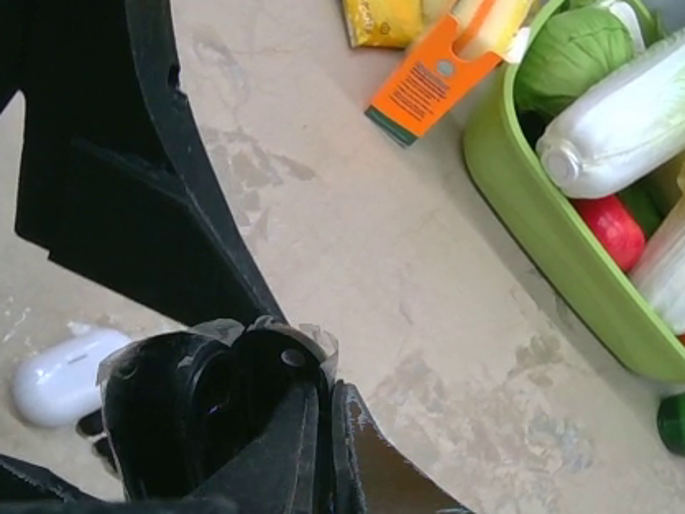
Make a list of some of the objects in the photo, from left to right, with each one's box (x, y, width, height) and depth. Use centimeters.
- white mouse: [11, 328, 120, 101], 32.7 cm
- green cabbage: [514, 5, 120, 113], 50.6 cm
- red radish: [570, 195, 76, 78], 51.2 cm

